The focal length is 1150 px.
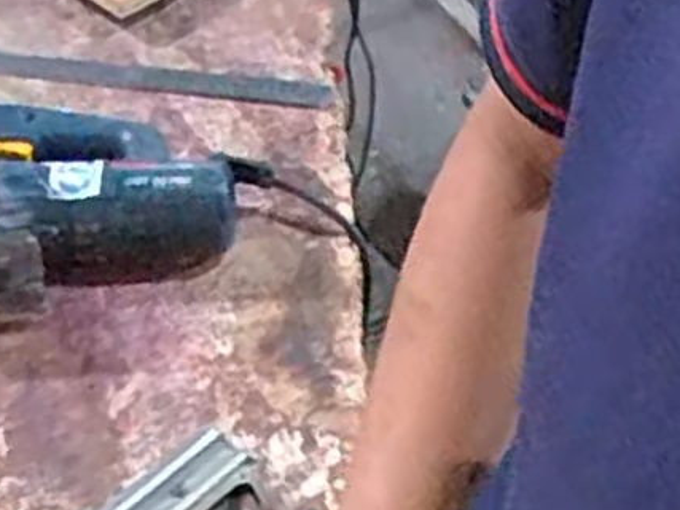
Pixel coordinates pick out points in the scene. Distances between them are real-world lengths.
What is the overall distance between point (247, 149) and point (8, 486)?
1.082ft

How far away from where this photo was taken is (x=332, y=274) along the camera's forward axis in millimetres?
823

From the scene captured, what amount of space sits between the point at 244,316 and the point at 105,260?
4.13 inches

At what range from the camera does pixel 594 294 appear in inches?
12.26

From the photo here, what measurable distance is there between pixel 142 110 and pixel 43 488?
1.136 ft

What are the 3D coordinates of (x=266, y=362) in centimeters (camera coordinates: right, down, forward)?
(-5.0, 7.1, 76.7)

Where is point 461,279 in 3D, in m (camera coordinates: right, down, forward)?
(0.048, 0.010, 0.487)

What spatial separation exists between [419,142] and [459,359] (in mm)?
1501

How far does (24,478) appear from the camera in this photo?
2.282 feet

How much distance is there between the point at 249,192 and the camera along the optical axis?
2.781 ft

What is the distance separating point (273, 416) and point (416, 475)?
0.928 feet

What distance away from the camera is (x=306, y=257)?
832mm

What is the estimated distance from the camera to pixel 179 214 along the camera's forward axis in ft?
2.600

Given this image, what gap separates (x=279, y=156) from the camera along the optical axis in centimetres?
89.2

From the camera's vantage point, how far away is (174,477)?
672 mm

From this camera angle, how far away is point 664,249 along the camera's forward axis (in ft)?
0.955

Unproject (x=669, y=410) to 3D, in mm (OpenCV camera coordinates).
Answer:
(76, 36, 292)
